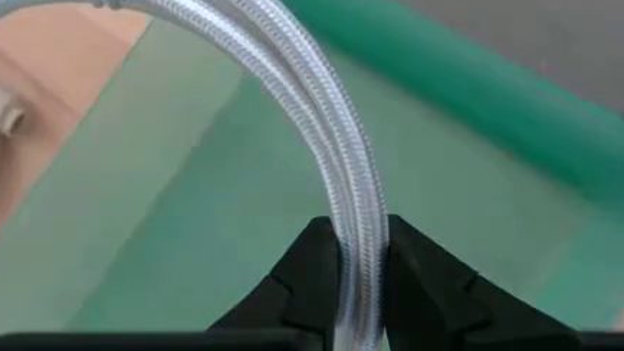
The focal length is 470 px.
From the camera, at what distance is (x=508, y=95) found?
0.541 feet

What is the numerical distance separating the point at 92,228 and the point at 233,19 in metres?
0.199

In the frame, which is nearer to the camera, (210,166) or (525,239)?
(525,239)

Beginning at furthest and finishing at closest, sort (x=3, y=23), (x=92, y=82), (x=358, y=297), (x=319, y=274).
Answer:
(x=3, y=23)
(x=92, y=82)
(x=358, y=297)
(x=319, y=274)

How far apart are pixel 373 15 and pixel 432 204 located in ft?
0.278

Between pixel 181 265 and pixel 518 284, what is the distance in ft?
0.506

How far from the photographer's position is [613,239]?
0.186m

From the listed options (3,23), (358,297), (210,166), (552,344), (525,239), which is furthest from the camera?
(3,23)

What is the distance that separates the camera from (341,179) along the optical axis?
92 millimetres

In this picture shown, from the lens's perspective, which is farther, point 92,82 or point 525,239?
point 92,82

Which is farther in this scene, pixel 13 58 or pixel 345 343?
pixel 13 58

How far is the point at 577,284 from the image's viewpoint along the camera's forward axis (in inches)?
7.35

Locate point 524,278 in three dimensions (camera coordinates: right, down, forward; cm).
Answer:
(8.6, 4.2, 19.1)

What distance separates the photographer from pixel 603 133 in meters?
0.149

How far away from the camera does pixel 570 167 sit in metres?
0.176

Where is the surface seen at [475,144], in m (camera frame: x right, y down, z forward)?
(0.071, -0.014, 0.203)

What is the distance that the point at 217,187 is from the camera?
0.234m

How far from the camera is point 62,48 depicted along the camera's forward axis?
276 mm

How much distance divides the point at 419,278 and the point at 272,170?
0.160 metres

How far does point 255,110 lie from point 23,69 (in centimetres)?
16.0

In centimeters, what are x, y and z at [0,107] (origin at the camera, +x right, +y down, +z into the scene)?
(-17.7, -3.9, 26.0)

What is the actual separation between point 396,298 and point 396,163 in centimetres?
13.3

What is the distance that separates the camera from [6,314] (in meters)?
0.255
